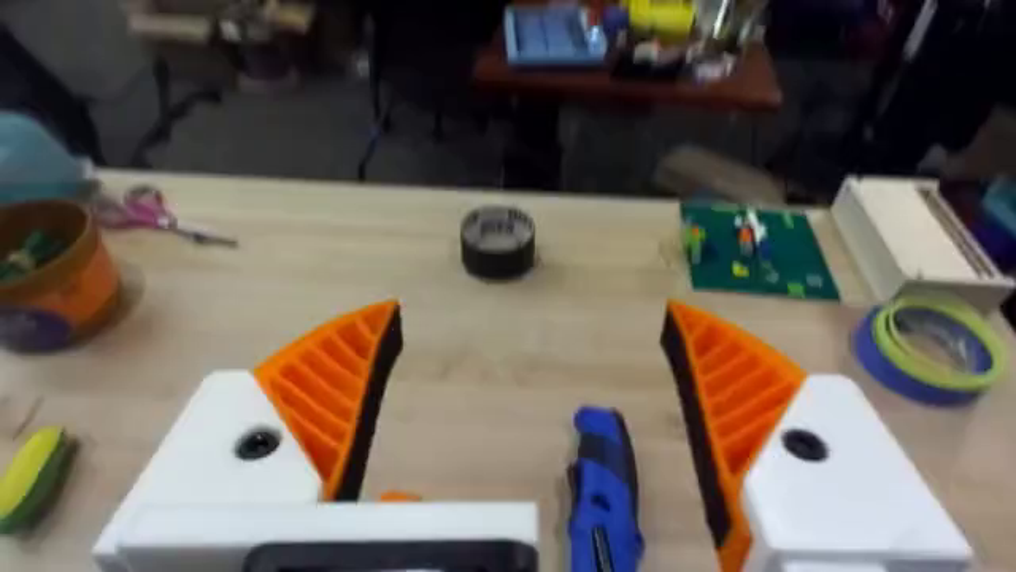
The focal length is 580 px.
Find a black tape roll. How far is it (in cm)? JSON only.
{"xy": [499, 229], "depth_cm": 64.6}
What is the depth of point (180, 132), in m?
2.471
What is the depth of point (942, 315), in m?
0.569
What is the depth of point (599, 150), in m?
2.407
